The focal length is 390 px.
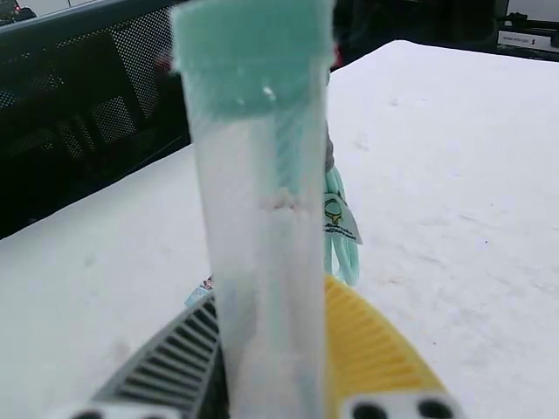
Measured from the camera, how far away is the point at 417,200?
0.355 m

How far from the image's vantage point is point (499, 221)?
32.0 centimetres

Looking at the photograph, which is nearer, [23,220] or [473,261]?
[473,261]

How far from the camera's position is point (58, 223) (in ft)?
1.446

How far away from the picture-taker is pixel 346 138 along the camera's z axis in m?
0.457

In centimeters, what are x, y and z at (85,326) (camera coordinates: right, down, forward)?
(-15.0, 9.1, 30.5)

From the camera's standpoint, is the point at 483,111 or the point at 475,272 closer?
the point at 475,272

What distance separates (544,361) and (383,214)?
0.158 meters

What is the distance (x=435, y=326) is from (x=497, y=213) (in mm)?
126

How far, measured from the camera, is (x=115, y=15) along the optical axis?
0.515m

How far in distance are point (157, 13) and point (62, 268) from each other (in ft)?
1.247

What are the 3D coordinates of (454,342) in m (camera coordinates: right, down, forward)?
(0.109, 0.084, 0.248)

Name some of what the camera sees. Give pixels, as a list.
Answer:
- pouch (258, 175)

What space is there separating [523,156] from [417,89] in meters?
0.182

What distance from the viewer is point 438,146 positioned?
412 mm

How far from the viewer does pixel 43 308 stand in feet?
1.088

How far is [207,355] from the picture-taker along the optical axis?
0.129 m

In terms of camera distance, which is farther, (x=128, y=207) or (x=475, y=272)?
(x=128, y=207)
